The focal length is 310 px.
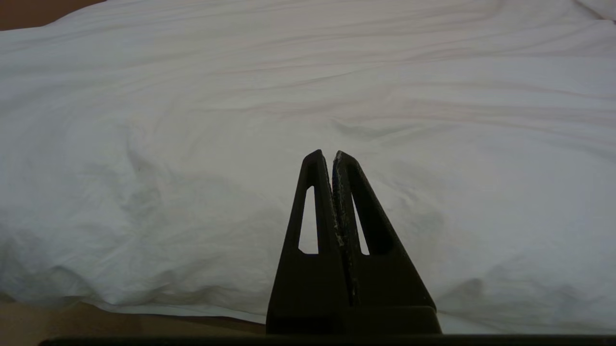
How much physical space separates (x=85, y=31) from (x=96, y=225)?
1.453 feet

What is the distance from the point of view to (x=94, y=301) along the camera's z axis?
35.5 centimetres

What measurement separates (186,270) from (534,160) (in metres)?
0.387

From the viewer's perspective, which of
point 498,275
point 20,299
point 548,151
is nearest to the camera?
point 498,275

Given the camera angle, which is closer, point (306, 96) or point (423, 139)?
point (423, 139)

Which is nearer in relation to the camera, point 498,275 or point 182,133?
point 498,275

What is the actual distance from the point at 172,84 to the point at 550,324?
521 millimetres

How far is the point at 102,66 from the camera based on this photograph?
0.463 m

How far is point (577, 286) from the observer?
0.275 metres

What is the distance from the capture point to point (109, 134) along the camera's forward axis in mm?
383

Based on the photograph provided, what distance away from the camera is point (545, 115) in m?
0.368

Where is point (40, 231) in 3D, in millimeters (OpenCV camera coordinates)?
(-298, 64, 339)

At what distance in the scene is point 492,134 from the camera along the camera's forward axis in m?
0.345

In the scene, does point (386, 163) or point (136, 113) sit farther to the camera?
point (136, 113)

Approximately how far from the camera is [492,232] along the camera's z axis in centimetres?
29.1

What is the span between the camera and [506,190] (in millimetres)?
308

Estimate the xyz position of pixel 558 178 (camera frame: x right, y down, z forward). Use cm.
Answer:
(25.4, 0.4, 31.3)

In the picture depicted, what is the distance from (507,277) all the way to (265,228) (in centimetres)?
23.0

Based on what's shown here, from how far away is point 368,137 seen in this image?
35.6 cm

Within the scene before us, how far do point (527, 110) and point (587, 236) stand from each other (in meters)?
0.163

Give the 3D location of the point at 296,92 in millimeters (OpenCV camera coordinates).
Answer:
(-19, -109, 417)

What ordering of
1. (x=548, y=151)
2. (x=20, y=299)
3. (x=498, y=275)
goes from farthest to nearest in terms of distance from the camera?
(x=20, y=299) → (x=548, y=151) → (x=498, y=275)

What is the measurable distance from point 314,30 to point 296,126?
320 mm
